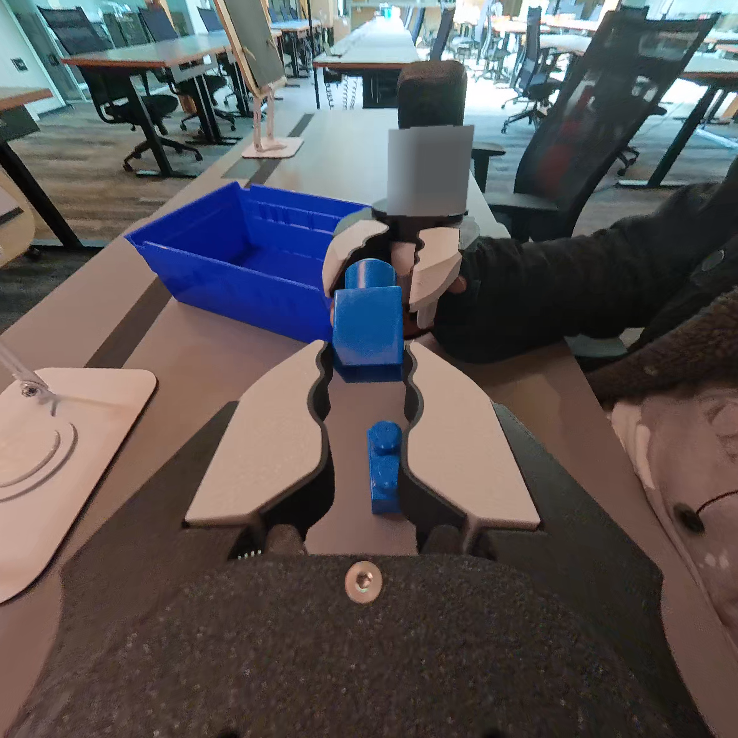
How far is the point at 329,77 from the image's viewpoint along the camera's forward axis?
2.303 meters

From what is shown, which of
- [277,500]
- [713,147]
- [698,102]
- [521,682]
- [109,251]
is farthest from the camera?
[713,147]

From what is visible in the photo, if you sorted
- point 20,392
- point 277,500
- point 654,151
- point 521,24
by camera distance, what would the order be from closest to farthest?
point 277,500 < point 20,392 < point 654,151 < point 521,24

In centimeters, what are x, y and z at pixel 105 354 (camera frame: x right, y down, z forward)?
(-33.5, -1.8, 39.4)

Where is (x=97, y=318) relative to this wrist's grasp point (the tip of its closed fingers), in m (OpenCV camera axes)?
(-0.386, -0.063, 0.298)

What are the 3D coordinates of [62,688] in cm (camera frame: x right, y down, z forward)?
(-4.1, 4.2, 4.1)

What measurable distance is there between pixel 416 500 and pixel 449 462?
0.012 meters

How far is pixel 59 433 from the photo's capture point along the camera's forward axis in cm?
31.2

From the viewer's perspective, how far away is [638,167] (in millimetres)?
2925

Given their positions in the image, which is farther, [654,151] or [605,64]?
[654,151]

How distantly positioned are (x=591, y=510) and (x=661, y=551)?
29.0cm

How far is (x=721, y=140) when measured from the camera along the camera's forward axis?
343.1 cm

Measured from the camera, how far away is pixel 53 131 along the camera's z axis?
150.37 inches

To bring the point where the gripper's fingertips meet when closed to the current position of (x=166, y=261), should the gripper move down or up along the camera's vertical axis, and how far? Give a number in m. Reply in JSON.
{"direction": "up", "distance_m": 0.125}

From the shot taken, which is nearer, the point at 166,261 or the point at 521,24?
the point at 166,261

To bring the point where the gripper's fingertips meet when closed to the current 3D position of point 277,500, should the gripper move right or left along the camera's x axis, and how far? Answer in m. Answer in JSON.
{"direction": "left", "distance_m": 0.018}

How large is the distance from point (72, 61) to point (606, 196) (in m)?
4.142

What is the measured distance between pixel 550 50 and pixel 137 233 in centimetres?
489.6

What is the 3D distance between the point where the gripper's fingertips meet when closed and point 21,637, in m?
0.320

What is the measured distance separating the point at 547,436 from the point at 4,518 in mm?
499

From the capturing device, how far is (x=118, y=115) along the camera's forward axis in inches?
100.81

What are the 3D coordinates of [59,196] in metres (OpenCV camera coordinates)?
(-2.528, -1.403, 2.525)

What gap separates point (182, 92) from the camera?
10.740ft

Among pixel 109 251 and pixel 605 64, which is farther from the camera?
pixel 605 64

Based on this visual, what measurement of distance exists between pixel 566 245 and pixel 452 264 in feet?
0.880

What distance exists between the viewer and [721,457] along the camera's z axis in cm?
24.1

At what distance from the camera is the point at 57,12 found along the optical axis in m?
2.285
